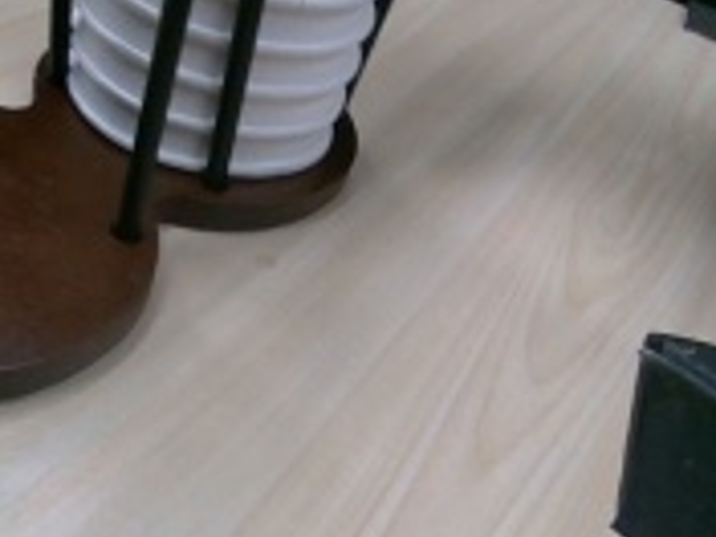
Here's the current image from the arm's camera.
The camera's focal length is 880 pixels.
| nearer item, the surface at <701, 30> vs the surface at <50, 111> | the surface at <50, 111> |
| the surface at <201, 172> camera depth | 252 mm |
| depth at the surface at <400, 140> | 334 mm |
